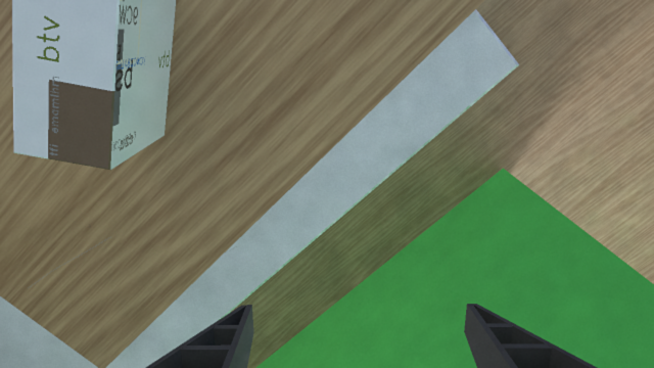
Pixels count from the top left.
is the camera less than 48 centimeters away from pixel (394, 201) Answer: no
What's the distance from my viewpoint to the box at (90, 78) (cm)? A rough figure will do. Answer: I'd say 22 centimeters.
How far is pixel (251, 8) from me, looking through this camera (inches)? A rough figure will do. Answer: I'd estimate 11 inches.
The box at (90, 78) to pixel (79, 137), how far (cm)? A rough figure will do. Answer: roughly 3 centimeters
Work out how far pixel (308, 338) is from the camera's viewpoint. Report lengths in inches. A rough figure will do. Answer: I'd estimate 41 inches.
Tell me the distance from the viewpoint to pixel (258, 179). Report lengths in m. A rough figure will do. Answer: Its depth is about 0.32 meters.
